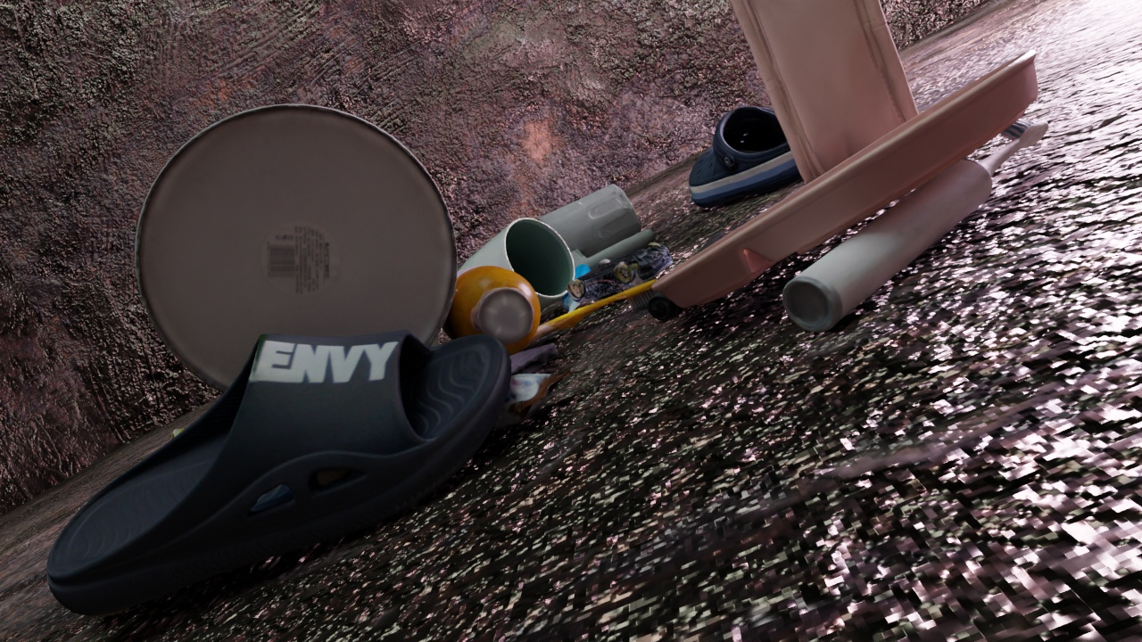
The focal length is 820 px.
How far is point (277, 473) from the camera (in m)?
0.38
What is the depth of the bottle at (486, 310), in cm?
61.4
